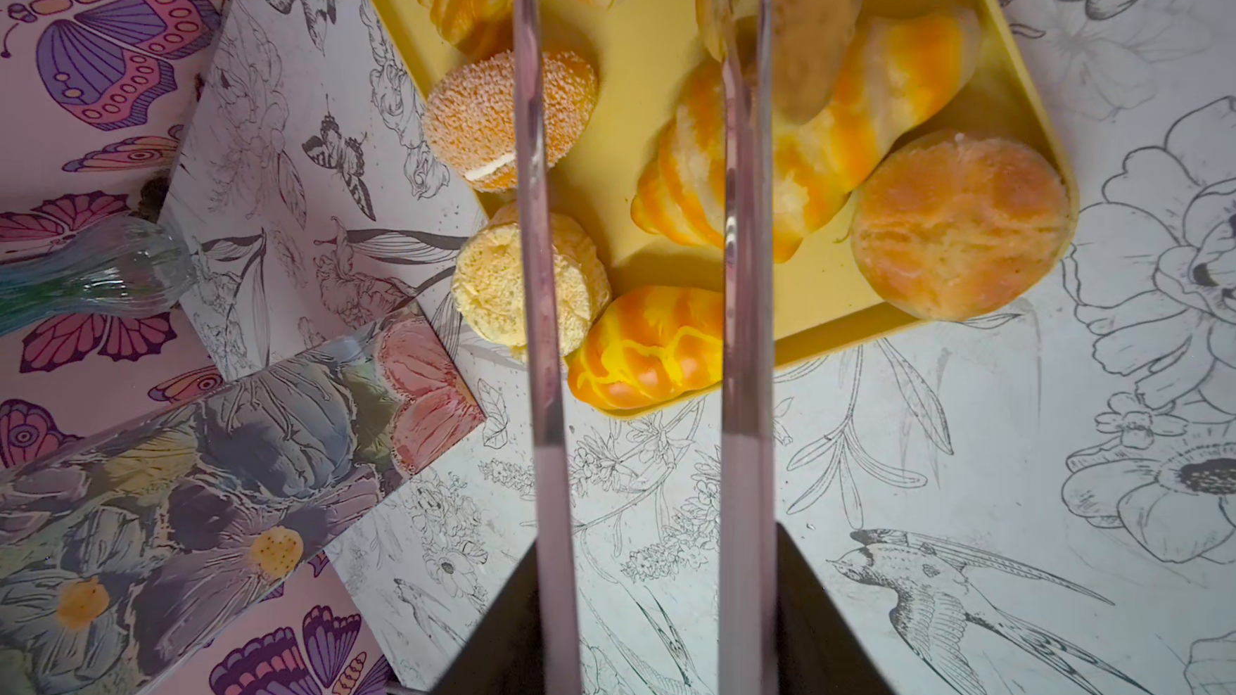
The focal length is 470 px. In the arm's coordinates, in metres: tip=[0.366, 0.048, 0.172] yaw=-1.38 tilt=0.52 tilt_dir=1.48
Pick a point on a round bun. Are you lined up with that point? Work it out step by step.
Round bun: at (958, 225)
Going straight down, the gripper lands at: (826, 294)
Error right in the picture ≈ 0.046 m
Error up in the picture ≈ 0.044 m
Picture right, in the arm's axes = (cos(yaw), sin(yaw)) = (cos(-1.38), sin(-1.38)) = (0.190, -0.982)
Picture up, in the arm's axes = (-sin(yaw), cos(yaw)) = (0.982, 0.190)
Move = error right · picture right + error up · picture up = 0.046 · (0.190, -0.982) + 0.044 · (0.982, 0.190) = (0.052, -0.037) m
Target = tip + move = (0.366, 0.048) + (0.052, -0.037) = (0.418, 0.011) m
Length of the move = √(0.052² + (-0.037)²) = 0.064 m
Lined up (within 0.02 m)? 0.064 ≥ 0.02, so no
